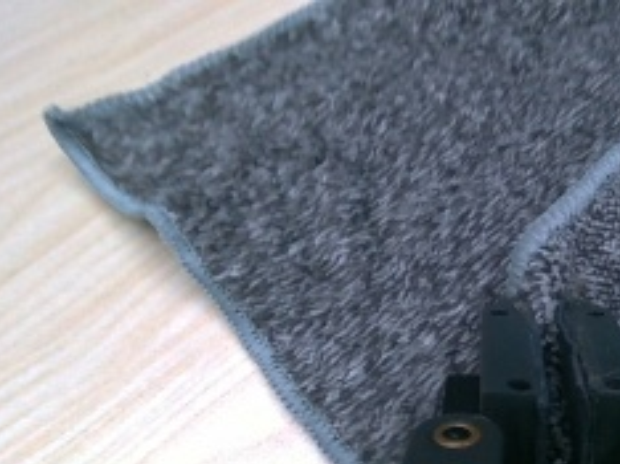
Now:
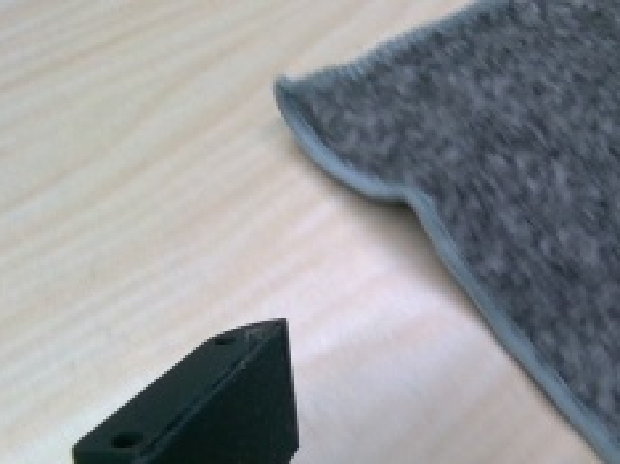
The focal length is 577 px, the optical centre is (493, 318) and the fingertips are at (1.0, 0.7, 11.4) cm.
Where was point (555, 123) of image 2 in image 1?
[328, 130]
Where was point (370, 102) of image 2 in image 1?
[149, 126]
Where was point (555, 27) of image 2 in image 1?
[352, 40]
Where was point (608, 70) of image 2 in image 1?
[391, 76]
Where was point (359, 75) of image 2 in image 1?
[147, 101]
